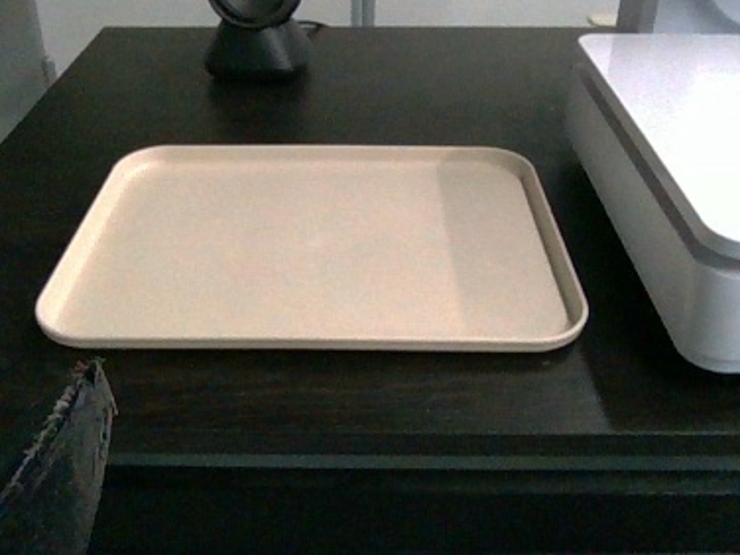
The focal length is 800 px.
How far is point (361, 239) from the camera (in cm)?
50.6
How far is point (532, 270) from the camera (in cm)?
47.3
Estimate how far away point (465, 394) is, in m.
0.393
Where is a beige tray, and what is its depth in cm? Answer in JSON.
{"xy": [205, 246], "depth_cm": 50.0}
